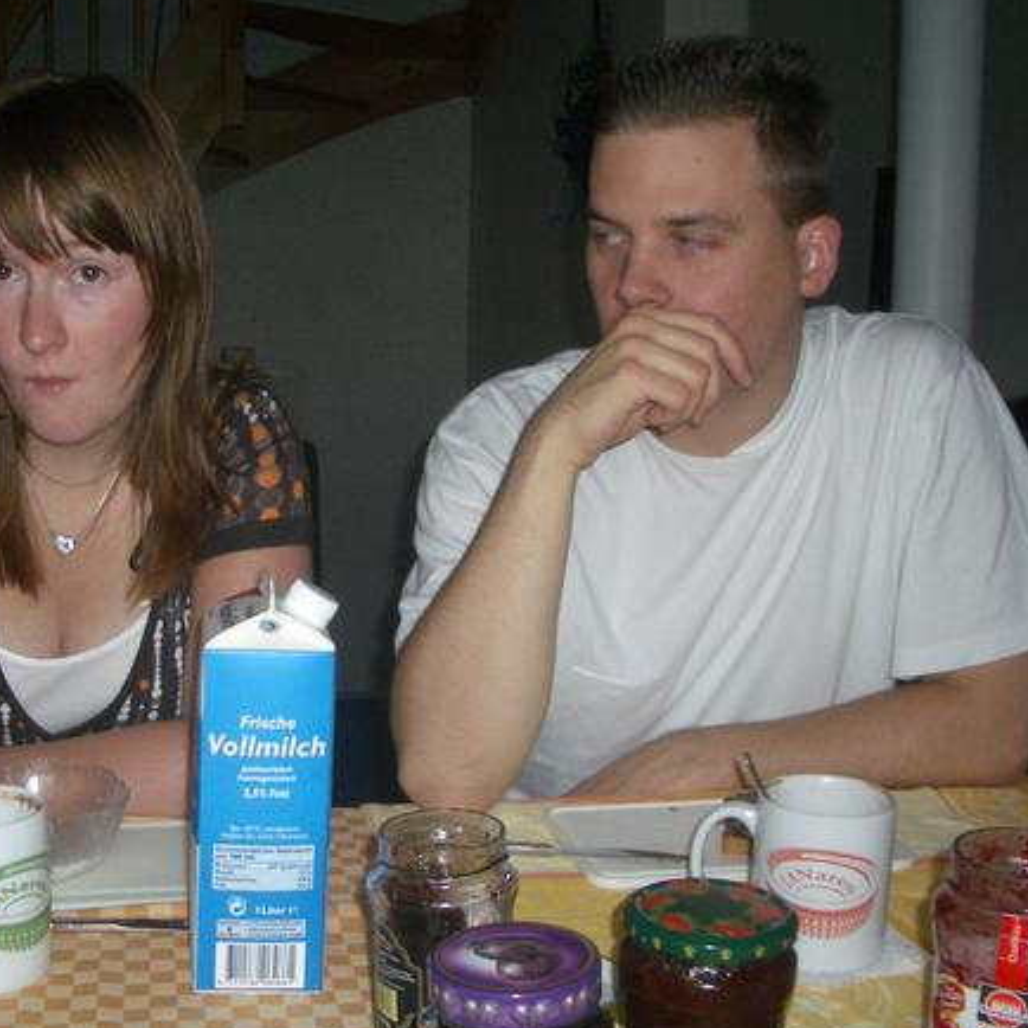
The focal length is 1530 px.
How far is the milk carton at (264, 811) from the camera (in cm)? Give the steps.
Opposite edges: (272, 582), (254, 992)
Real size ≈ 23.7 cm
Apparent size = √((272 - 254)² + (992 - 582)²) = 410 px
Depth = focal length × real size / apparent size = 1530 × 23.7 / 410 = 88.4 cm
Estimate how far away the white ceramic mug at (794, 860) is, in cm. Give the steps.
Opposite edges: (687, 870), (892, 870)
Real size ≈ 12.5 cm
Apparent size = 892 - 687 = 205 px
Depth = focal length × real size / apparent size = 1530 × 12.5 / 205 = 93.3 cm
